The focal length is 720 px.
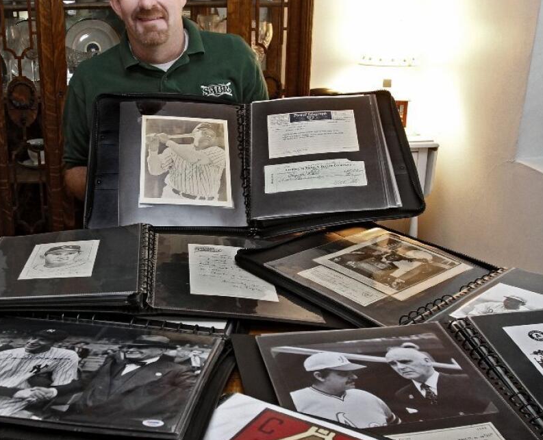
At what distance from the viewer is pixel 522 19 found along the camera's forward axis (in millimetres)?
2272

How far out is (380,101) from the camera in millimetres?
1363

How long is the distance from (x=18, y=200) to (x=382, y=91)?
1.54 m

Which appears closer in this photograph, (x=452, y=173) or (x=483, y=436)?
(x=483, y=436)

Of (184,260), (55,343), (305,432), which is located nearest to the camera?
(305,432)

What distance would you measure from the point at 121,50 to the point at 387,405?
1.42 metres

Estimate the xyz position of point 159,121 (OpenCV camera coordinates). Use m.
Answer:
(-0.20, -0.18, 1.29)

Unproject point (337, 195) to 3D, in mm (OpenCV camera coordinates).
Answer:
(113, -41, 1237)

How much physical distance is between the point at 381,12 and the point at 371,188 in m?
1.83

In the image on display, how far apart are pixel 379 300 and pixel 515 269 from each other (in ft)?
0.83

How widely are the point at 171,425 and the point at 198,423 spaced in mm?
35

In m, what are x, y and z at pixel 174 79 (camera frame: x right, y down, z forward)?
(-0.26, -0.37, 1.90)

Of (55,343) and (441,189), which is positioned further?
(441,189)

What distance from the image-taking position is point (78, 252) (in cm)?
109

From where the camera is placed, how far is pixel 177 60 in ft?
6.24

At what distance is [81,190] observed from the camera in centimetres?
158

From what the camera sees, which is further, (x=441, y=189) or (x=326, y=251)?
(x=441, y=189)

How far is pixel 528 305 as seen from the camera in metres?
1.00

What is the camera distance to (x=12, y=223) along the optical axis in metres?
2.47

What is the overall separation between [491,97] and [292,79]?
679 mm

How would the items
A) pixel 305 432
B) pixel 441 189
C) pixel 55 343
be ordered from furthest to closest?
pixel 441 189 > pixel 55 343 > pixel 305 432

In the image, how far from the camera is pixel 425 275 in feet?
3.62

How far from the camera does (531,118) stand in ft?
7.54
